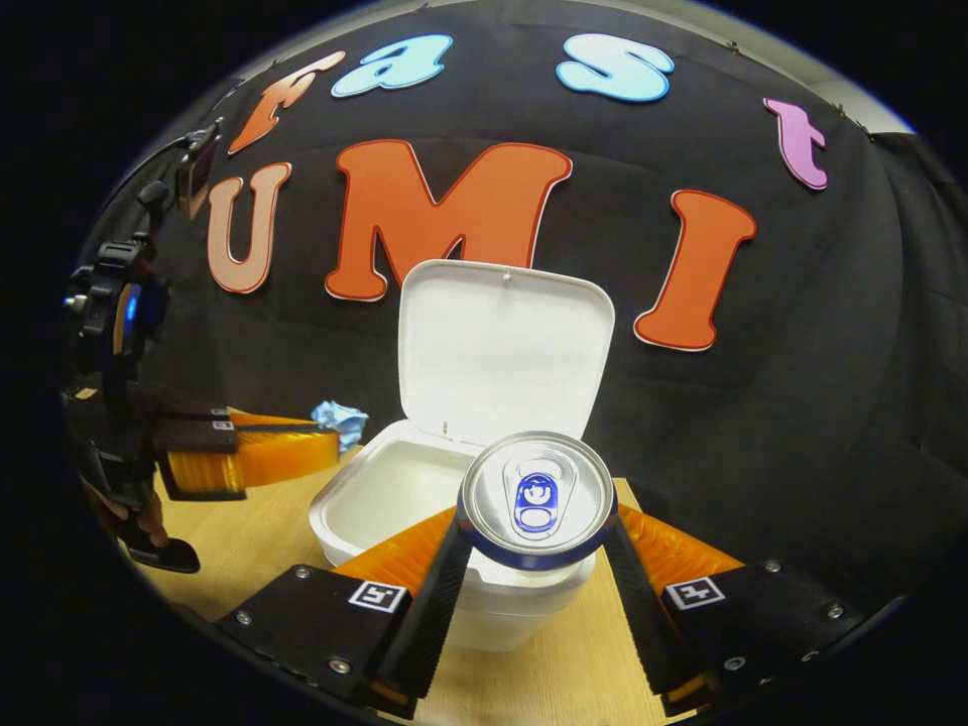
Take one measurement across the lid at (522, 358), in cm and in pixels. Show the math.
Actual size ~ 19.0 cm
Opposite edges: (398, 342), (603, 369)
Size in pixels = sqrt((603 - 398)**2 + (369 - 342)**2) = 207 px
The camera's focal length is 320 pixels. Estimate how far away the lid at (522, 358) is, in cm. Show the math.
Depth = focal length * actual size / size in pixels = 320 * 19.0 / 207 = 29.4 cm
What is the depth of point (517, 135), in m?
0.33
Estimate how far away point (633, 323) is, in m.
0.48
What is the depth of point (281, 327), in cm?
48.6
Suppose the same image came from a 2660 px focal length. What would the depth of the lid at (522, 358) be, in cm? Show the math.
Depth = focal length * actual size / size in pixels = 2660 * 19.0 / 207 = 244.2 cm
